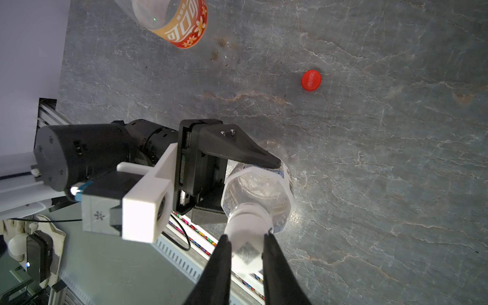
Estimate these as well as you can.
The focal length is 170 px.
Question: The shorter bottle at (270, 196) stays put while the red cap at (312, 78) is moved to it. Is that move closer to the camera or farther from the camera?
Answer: closer

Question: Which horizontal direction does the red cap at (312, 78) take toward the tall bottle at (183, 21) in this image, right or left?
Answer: left

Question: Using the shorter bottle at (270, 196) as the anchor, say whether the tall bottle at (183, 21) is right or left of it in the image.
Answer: left

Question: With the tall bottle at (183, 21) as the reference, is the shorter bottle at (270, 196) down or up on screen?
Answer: down

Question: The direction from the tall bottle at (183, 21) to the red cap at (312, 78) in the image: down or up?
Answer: down

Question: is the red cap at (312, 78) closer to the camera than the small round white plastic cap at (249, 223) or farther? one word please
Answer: farther

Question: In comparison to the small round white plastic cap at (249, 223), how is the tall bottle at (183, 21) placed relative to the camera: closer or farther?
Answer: farther

